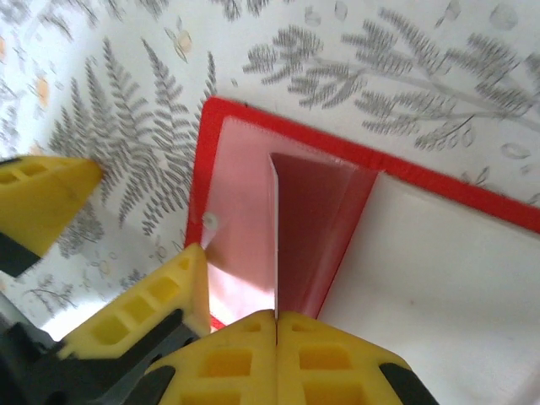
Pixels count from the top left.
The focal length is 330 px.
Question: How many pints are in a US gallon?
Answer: Eight pints

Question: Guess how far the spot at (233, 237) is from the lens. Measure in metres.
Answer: 0.144 m

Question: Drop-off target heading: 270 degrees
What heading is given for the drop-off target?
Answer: 270 degrees

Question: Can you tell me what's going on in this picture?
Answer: Yellow gripper fingers are pinching a thin, upright sheet or flap at an open red-edged folder or holder on a leaf-patterned surface.

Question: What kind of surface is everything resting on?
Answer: It's a white surface printed with grey ferns and leafy sprigs.

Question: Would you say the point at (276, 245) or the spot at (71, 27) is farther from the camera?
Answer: the spot at (71, 27)

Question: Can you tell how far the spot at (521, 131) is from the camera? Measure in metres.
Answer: 0.092 m

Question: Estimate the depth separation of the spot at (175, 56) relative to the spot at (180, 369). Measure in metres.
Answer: 0.088 m

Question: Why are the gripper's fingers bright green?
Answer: They aren't green; they're yellow with black parts.

